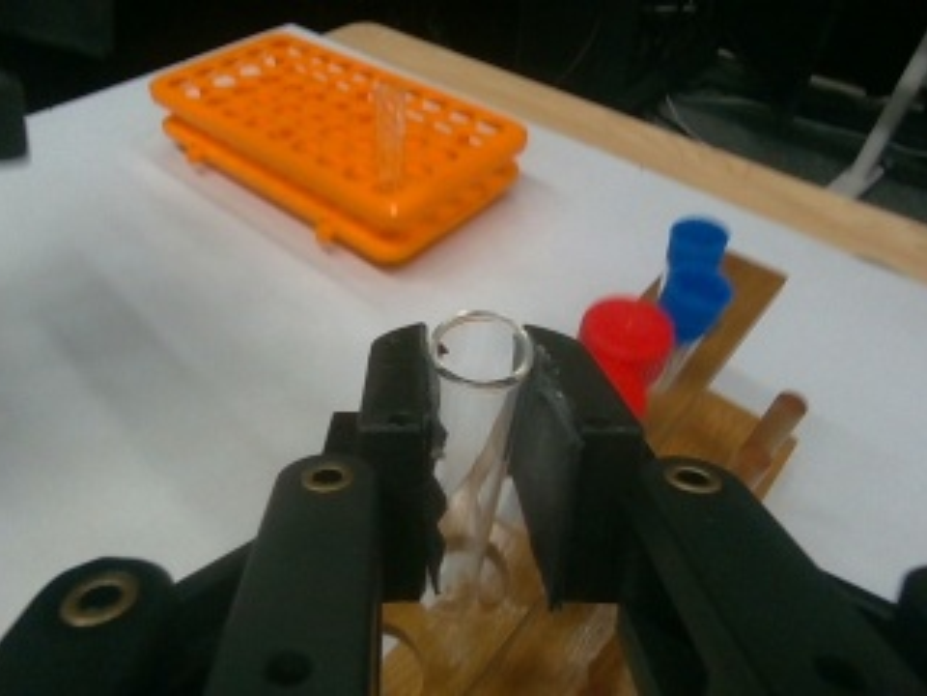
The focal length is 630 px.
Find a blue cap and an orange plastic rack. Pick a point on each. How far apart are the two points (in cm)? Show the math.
Blue cap: at (693, 297), depth ≈ 16.1 cm
Orange plastic rack: at (273, 105), depth ≈ 40.8 cm
Offset across the image ≈ 21.6 cm
Depth offset = 40.8 - 16.1 = 24.7 cm
Straight-line distance = √(offset across the image² + depth offset²) = √(21.6² + 24.7²) = 32.8 cm
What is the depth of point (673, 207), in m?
0.402
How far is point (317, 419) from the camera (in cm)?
29.1
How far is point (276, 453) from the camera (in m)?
0.278
